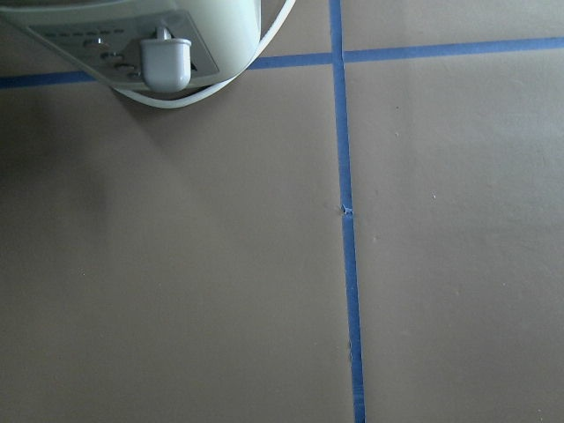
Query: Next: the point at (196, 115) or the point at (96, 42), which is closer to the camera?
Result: point at (96, 42)
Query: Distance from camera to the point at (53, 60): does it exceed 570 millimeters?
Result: No
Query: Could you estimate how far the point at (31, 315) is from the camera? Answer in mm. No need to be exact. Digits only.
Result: 366
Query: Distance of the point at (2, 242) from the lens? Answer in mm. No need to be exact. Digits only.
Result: 364
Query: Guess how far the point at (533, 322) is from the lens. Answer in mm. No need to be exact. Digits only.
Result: 361
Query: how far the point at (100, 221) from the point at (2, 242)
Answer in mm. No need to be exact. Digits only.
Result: 91
